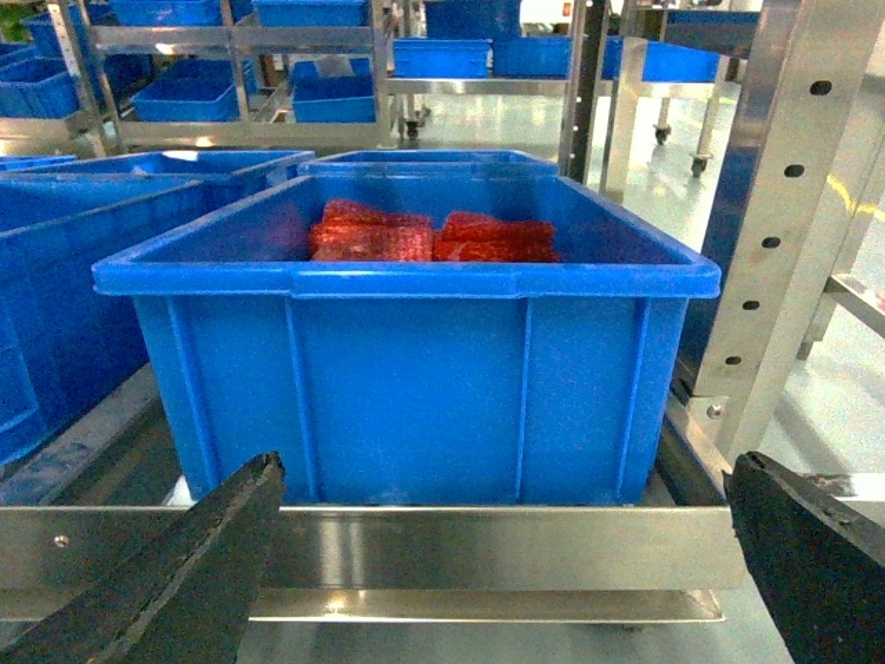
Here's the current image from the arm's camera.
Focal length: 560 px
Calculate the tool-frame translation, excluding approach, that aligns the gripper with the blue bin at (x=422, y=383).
3.0 cm to the left / 11.6 cm down
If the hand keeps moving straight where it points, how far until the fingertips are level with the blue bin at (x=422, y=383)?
19.6 cm
